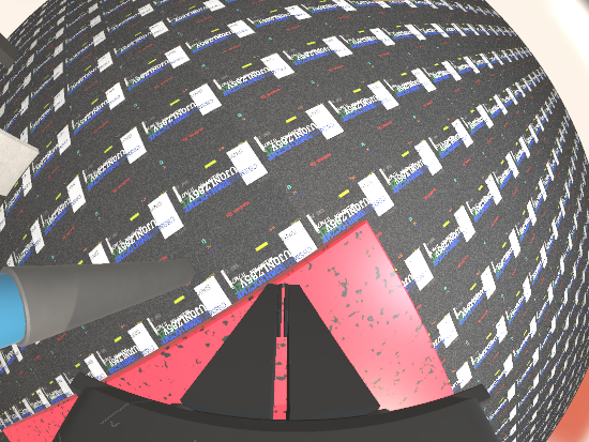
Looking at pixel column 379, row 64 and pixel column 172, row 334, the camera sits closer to pixel column 172, row 334.
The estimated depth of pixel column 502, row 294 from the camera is 0.888 metres.
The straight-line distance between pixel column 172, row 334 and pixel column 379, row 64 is 1.471 metres.
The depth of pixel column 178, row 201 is 0.761 metres.
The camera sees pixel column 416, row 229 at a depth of 0.856 metres.
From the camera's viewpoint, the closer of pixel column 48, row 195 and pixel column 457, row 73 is pixel column 48, row 195.
